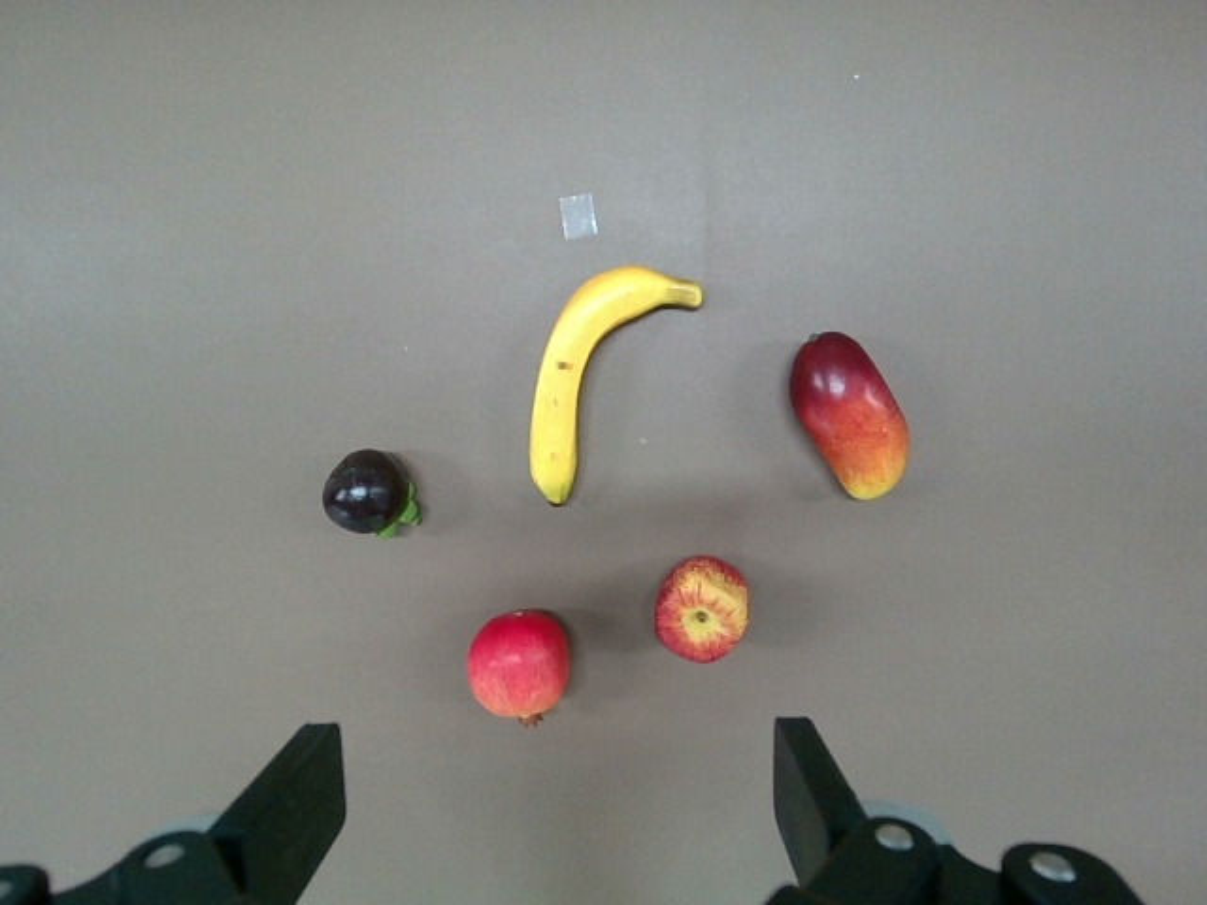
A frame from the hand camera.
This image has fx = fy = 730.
Give the position of the plain red pomegranate in the camera frame (x right, y down, z forward), in millimetres.
(-66, 144, 525)
Where would the banana be in the camera's coordinate system (x right, y down, z forward)? Give x, y, z in millimetres.
(10, -116, 506)
Write the position of the apple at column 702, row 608 relative to the camera as x, y, z, in millimetres, using the axes x right, y down, z forward.
(64, 102, 507)
